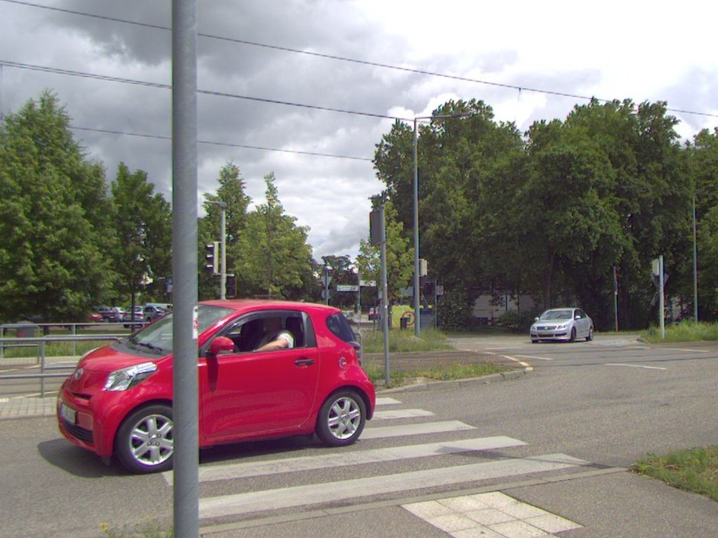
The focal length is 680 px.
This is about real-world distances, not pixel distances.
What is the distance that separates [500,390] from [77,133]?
22.8 m

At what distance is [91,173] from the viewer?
26828mm

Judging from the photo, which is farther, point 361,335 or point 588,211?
point 588,211

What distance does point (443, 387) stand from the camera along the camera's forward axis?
11.0 meters

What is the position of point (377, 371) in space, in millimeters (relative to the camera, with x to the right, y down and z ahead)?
(200, 1056, 7241)

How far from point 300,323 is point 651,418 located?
452 cm

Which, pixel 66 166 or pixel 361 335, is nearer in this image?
pixel 361 335

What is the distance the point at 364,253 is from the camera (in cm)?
2955

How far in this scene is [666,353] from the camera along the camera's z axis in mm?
17759

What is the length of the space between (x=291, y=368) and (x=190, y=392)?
1001mm

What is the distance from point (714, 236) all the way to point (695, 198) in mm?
7662

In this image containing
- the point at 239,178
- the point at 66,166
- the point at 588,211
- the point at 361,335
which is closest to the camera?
the point at 361,335

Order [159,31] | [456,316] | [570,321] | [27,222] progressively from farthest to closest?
[456,316]
[570,321]
[27,222]
[159,31]

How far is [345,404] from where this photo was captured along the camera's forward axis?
23.1 feet

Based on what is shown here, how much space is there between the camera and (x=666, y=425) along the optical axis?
7.97 metres

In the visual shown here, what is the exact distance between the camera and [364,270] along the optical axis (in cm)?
2960

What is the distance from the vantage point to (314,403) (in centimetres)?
683

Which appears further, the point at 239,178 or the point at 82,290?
the point at 239,178

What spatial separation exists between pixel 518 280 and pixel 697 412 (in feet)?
204

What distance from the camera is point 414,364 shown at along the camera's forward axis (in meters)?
13.3

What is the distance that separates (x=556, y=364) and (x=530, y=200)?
2909 centimetres

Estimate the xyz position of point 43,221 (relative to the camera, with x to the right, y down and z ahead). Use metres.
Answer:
(-11.13, -1.61, 24.34)

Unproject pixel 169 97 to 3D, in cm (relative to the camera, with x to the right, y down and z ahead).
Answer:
(-56, -49, 205)
